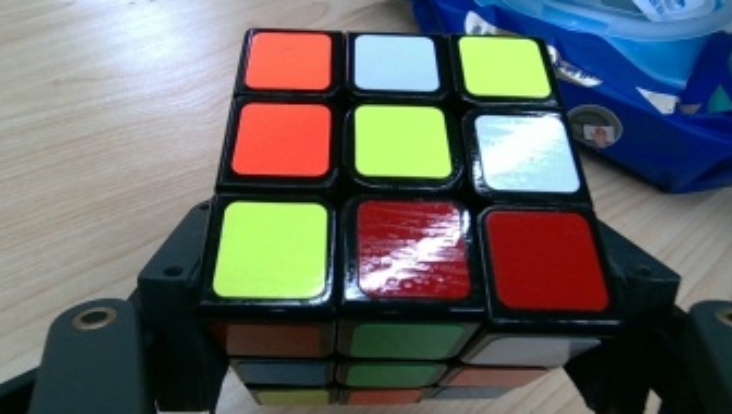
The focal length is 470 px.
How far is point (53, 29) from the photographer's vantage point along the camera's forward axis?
218 millimetres

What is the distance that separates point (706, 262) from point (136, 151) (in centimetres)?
22.4

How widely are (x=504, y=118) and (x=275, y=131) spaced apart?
39 mm

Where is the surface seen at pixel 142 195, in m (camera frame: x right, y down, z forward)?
(-0.083, -0.004, 0.171)

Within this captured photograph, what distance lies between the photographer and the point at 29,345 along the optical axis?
0.439 feet

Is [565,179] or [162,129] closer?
[565,179]

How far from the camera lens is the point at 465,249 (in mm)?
72

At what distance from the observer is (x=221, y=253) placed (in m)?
0.068

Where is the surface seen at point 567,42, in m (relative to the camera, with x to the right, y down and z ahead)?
(0.079, -0.065, 0.194)

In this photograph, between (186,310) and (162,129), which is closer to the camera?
(186,310)

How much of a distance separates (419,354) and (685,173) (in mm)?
165

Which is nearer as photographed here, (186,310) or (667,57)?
(186,310)

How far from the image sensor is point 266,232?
0.070m

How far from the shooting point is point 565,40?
0.639ft

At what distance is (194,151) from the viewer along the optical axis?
18.6 centimetres

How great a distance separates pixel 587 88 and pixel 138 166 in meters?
0.177

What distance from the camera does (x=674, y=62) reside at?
193mm

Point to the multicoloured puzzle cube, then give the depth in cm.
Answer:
[399,210], 7.4 cm
